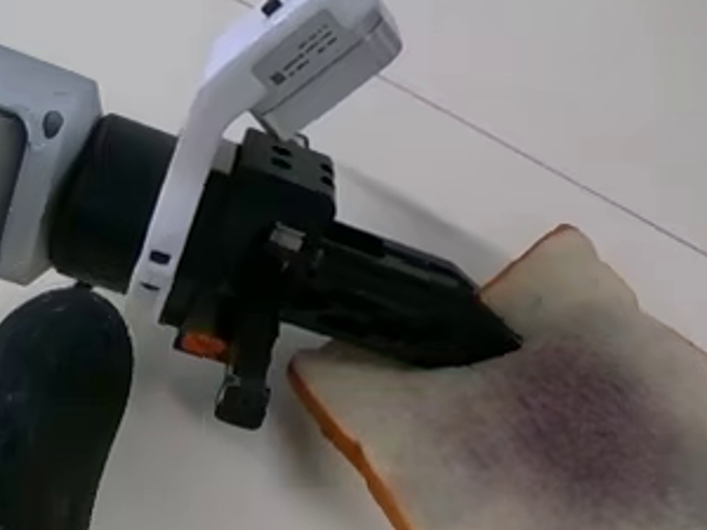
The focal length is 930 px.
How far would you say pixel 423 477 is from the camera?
25.0 centimetres

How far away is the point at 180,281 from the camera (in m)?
0.26

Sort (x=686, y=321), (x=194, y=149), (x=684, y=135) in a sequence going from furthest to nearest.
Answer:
(x=684, y=135)
(x=686, y=321)
(x=194, y=149)

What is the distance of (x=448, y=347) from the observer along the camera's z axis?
275 millimetres

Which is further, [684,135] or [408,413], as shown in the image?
[684,135]

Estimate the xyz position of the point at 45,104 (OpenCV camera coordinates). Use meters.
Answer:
(-0.079, -0.041, 0.241)

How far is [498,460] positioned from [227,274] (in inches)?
3.52

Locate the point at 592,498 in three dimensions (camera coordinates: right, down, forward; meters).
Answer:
(0.061, 0.059, 0.235)

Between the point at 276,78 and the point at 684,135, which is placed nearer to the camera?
the point at 276,78

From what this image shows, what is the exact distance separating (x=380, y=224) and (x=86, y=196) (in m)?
0.14

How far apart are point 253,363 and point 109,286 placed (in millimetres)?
47

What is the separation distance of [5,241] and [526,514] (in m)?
0.15

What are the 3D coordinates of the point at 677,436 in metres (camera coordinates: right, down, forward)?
(0.085, 0.045, 0.244)

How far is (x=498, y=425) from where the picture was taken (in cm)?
25.8

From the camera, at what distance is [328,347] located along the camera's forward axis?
0.29 metres

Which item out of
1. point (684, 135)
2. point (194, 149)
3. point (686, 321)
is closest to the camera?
point (194, 149)

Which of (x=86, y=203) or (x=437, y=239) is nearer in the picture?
(x=86, y=203)

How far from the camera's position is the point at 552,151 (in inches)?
14.96

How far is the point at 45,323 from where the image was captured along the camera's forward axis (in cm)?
9.0

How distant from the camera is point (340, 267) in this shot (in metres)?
0.26

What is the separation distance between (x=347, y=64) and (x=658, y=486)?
0.13 metres

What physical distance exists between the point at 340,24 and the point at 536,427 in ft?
0.39

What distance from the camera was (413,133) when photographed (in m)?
0.40
